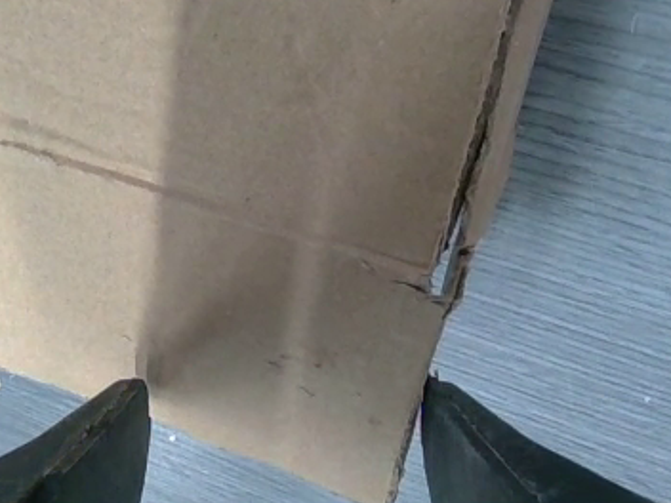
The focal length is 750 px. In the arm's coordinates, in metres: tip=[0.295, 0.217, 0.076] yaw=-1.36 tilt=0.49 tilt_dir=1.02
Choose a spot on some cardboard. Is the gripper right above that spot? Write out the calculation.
Cardboard: at (94, 111)
Going straight down, the gripper lands at: (278, 389)
Gap right in the image ≈ -0.031 m
Gap up in the image ≈ 0.054 m
Image right, in the arm's axes = (cos(yaw), sin(yaw)) = (cos(-1.36), sin(-1.36)) = (0.209, -0.978)
Image up, in the arm's axes = (-sin(yaw), cos(yaw)) = (0.978, 0.209)
Move = gap right × image right + gap up × image up = -0.031 × (0.209, -0.978) + 0.054 × (0.978, 0.209) = (0.046, 0.042) m
Target = tip + move = (0.295, 0.217) + (0.046, 0.042) = (0.341, 0.259) m
Distance to move = √(0.046² + 0.042²) = 0.062 m
Lined up (within 0.02 m)? 0.062 ≥ 0.02, so no
